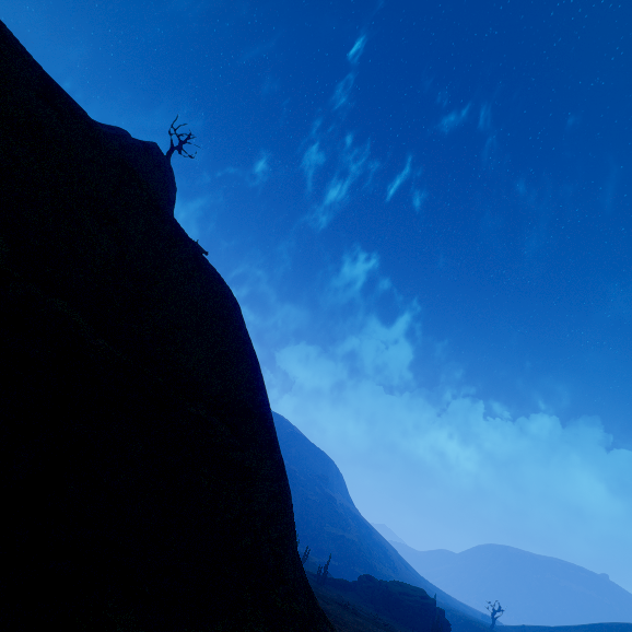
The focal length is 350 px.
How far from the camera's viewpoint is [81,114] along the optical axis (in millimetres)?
11494

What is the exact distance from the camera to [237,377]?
14183mm

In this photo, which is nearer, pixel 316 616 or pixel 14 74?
pixel 14 74

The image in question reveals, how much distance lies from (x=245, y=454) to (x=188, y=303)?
6495 millimetres

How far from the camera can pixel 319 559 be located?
7757 centimetres

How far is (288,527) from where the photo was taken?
37.4 ft

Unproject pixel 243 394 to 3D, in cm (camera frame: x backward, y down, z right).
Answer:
(-1385, 318, -295)

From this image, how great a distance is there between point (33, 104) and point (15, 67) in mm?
781

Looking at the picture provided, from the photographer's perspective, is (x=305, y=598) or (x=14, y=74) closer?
(x=14, y=74)

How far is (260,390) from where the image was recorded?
48.6ft

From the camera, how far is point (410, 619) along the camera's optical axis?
1911 inches

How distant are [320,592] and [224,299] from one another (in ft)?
127

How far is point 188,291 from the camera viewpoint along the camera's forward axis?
1434 cm

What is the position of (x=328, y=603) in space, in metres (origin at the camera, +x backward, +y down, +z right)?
(-30.52, 25.90, 1.08)

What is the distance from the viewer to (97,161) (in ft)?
36.9

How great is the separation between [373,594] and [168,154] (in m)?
64.4

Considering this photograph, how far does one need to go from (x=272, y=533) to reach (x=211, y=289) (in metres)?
9.82

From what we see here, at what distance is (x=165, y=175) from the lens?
2292 centimetres

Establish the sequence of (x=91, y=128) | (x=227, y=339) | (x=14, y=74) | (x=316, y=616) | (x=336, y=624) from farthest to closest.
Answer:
(x=336, y=624) > (x=227, y=339) > (x=91, y=128) > (x=316, y=616) > (x=14, y=74)

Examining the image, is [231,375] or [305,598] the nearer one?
[305,598]

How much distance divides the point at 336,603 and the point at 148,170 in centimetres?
4178

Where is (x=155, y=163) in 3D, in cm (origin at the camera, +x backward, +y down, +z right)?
(-2233, -963, -1023)

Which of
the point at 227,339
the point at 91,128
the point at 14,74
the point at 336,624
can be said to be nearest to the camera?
the point at 14,74
